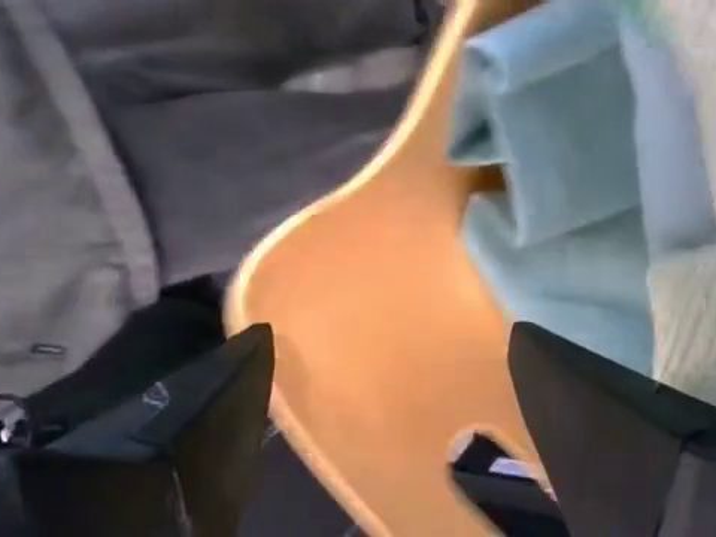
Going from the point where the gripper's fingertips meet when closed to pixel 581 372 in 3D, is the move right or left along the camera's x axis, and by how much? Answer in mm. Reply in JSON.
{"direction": "right", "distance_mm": 27}

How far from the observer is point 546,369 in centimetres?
9.0

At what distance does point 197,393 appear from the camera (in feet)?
0.236

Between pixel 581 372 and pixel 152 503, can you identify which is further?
pixel 581 372

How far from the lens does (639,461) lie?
0.220 feet

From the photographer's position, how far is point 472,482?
362 mm

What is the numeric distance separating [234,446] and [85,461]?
0.040 m

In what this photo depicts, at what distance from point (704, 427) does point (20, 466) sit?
0.075 meters

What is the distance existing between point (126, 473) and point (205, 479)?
0.070 ft

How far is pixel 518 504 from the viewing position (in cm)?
32.2

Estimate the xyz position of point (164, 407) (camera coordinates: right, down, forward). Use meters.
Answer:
(-0.027, 0.019, 0.067)

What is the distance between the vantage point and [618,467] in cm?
7.1

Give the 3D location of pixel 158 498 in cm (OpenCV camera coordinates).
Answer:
(-2.3, 2.7, 5.6)

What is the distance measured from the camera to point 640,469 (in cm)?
6.7

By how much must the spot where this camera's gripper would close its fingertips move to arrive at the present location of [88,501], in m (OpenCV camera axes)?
(-0.034, 0.003, -0.066)

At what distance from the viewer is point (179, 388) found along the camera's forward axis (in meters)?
0.073

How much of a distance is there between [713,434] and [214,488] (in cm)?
6.8

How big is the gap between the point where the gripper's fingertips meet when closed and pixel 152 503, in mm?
65

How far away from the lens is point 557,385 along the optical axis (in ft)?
0.285

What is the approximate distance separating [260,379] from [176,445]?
0.033 m

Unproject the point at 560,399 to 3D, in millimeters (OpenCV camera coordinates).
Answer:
(36, 23, 86)
